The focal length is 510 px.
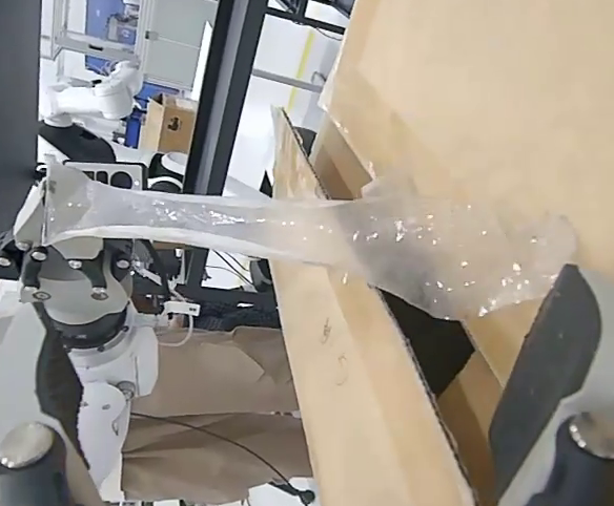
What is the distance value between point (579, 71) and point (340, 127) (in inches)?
6.50

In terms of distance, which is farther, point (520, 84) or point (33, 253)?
point (33, 253)

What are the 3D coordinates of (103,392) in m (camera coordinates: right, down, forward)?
(-0.186, 0.130, 0.460)

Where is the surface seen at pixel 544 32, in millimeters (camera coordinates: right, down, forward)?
(60, -56, 127)

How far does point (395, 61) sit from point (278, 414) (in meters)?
0.781

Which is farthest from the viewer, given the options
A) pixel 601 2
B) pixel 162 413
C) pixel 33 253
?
pixel 162 413

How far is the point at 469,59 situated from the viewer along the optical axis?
157 millimetres

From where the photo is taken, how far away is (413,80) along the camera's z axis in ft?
0.630

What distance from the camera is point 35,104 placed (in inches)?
34.24

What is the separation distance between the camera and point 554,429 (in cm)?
7.5

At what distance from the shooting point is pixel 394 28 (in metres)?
0.221

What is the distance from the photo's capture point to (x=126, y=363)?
1.484 feet

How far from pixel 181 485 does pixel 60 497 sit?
0.854 metres

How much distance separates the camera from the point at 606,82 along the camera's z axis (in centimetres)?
10.9

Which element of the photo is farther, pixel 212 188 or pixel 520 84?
pixel 212 188

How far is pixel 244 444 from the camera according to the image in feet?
2.842

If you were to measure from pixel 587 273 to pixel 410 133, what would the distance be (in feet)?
0.365

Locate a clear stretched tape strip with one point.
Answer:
(253, 222)
